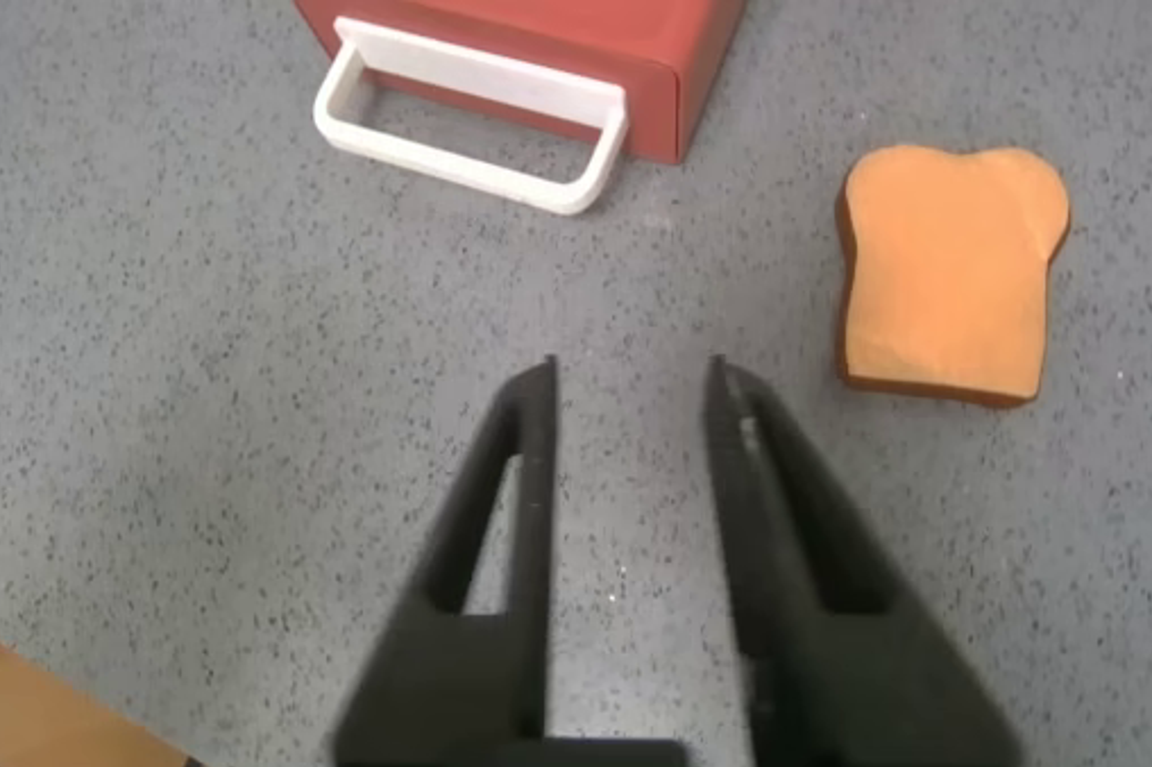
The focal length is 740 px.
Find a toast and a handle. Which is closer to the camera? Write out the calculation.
Toast: at (951, 271), depth ≈ 31.9 cm
Handle: at (468, 114), depth ≈ 39.4 cm
Depths: 31.9 < 39.4
Closer: toast
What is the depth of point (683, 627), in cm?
32.1
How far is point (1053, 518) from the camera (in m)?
0.312
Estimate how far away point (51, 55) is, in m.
0.443
